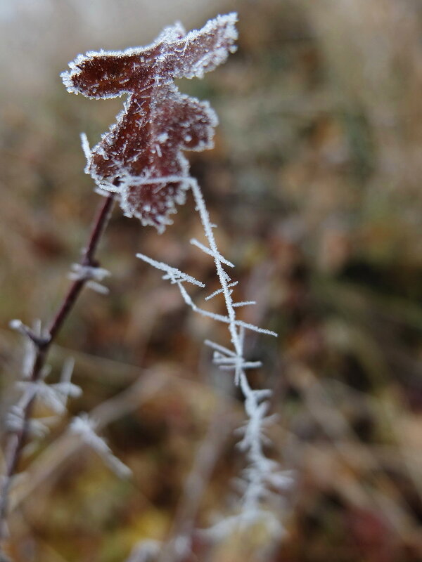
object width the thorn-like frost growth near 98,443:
0.1 inches.
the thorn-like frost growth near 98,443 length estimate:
0.5 inches.
